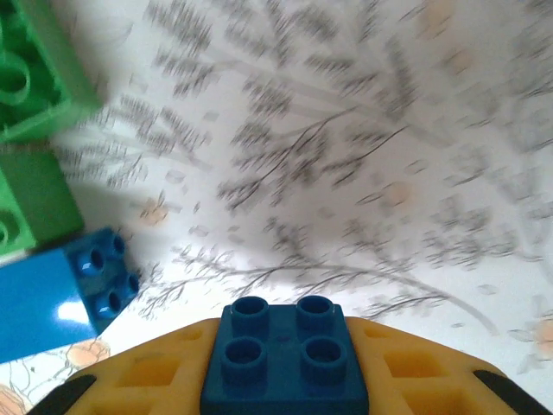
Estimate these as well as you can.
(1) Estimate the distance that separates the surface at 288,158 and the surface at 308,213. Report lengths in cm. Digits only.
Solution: 2.3
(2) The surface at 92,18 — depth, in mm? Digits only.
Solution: 122
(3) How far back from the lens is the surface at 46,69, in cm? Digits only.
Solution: 11.1
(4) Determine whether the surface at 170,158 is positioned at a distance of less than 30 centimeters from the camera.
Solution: yes
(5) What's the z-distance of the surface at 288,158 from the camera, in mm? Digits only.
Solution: 131
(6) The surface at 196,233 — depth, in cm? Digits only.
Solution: 13.6
